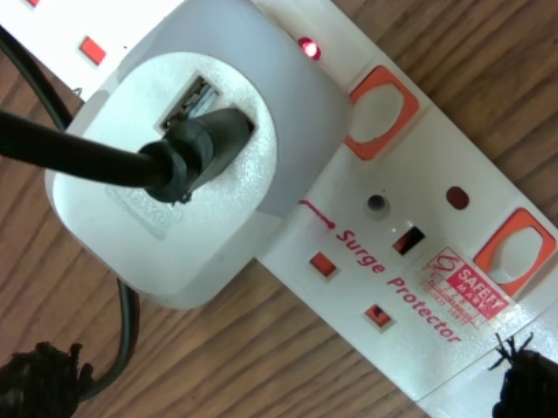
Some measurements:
How much distance separates the camera from the point at (113, 307)? I need it in mm.
175mm from the camera.

dist the point at (417, 284) to the point at (232, 240)? I need it in mm.
roughly 59mm

Let me know the depth of the point at (23, 13). I need it in mm.
The point at (23, 13) sits about 122mm away.

How far would I have to move to get from the point at (156, 351) to the point at (23, 13) in a straight line? I need it in mm.
Roughly 125mm.

is the point at (156, 351) nearer to camera compared to the point at (443, 158)
True or false?
False.

Which is at a greater distance from the camera, the point at (232, 240) or the point at (420, 398)?
Probably the point at (420, 398).

